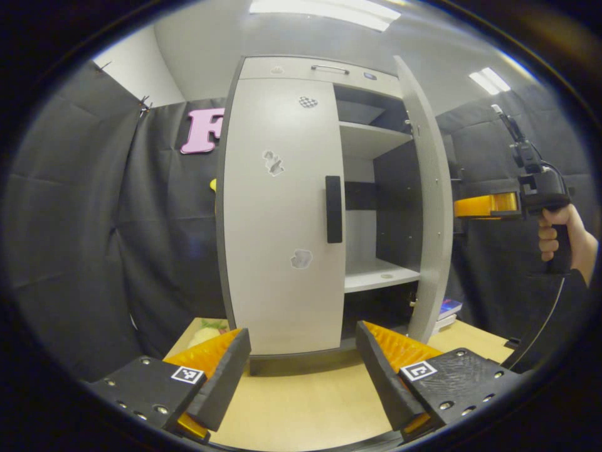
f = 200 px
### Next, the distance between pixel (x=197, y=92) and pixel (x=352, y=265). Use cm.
about 280.0 centimetres

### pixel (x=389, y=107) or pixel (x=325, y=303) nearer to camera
pixel (x=325, y=303)

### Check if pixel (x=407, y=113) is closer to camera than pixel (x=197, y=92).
yes

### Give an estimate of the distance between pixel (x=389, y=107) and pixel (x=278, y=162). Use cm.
about 47.7 centimetres

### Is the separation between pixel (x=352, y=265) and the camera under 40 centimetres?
no

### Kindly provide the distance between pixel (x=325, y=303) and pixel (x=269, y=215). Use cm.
about 26.8 centimetres

